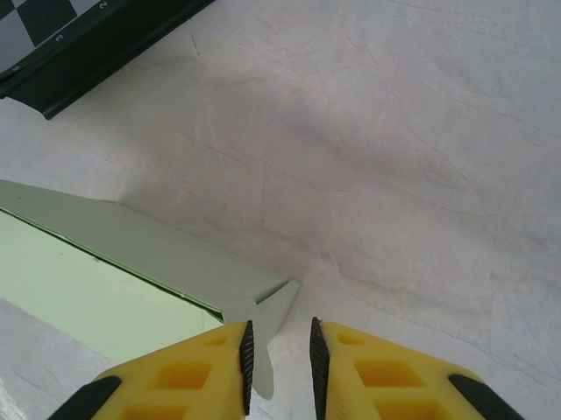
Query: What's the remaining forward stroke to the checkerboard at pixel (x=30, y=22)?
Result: To be level with the checkerboard at pixel (x=30, y=22), the gripper must still advance 8.6 in.
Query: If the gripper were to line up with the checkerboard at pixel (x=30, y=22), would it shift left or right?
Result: Relative to the end effector, the checkerboard at pixel (x=30, y=22) falls on the left.
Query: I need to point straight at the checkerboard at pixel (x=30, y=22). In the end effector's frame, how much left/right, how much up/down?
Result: In the tool frame, pointing the fingers straight at the checkerboard at pixel (x=30, y=22) calls for a shift of 7.3 in left and 3.4 in up.
